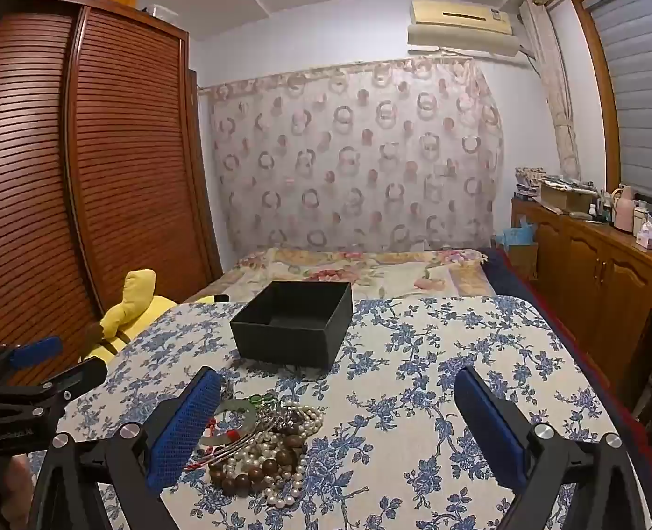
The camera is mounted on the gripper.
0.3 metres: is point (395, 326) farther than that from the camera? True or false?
true
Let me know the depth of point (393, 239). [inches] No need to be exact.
It's roughly 87 inches from the lens.
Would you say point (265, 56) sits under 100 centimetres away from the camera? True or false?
false
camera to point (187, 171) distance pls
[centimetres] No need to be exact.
Somewhere near 128 centimetres.
